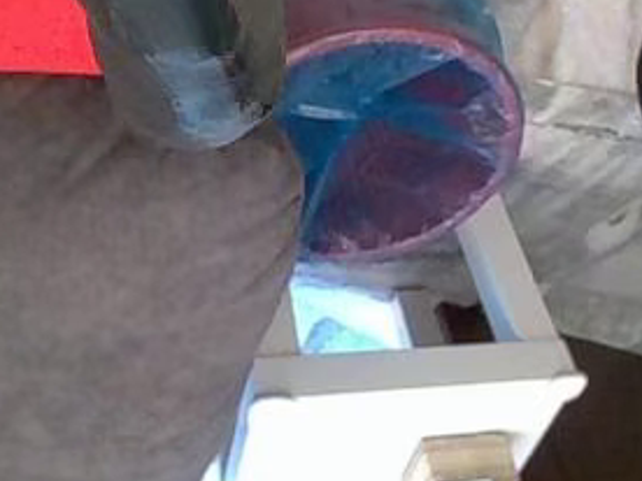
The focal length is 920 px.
> Which one is farther, camera-wise: the surface at (x=268, y=191) or the surface at (x=136, y=5)?
The more distant is the surface at (x=268, y=191).
> what depth is the surface at (x=494, y=458) at
Give it in cm.
Somewhere near 99.2 centimetres.
> Tell me whether the surface at (x=503, y=268) is closer to the camera than the surface at (x=359, y=68). Reply YES or NO.
NO
> Could you estimate how far the surface at (x=10, y=331) is from the camera? Give it in cm.
The surface at (x=10, y=331) sits about 37.3 centimetres away.
